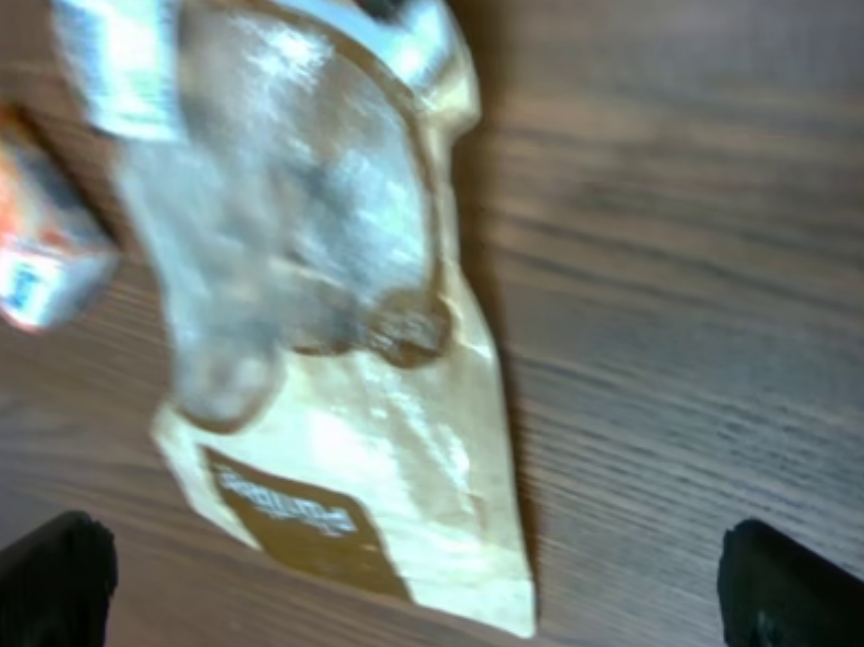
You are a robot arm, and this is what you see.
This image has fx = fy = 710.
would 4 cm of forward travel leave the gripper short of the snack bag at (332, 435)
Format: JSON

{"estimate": true}

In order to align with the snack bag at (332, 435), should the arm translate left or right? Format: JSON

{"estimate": "left"}

